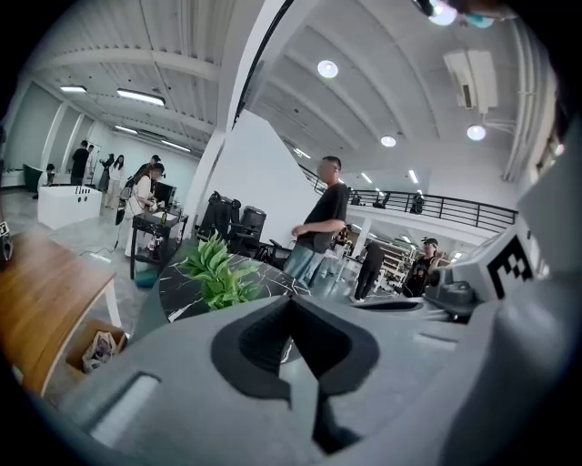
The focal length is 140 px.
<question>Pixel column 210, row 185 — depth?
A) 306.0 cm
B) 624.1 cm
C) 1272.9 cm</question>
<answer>A) 306.0 cm</answer>
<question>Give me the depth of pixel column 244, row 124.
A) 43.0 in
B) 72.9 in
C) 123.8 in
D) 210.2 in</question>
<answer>C) 123.8 in</answer>
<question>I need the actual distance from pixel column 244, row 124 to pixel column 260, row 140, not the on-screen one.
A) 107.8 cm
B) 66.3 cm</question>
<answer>B) 66.3 cm</answer>
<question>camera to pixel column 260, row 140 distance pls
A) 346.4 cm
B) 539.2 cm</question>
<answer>A) 346.4 cm</answer>
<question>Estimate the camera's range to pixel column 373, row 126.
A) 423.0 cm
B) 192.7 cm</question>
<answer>A) 423.0 cm</answer>
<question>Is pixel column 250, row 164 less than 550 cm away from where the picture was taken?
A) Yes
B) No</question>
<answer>A) Yes</answer>
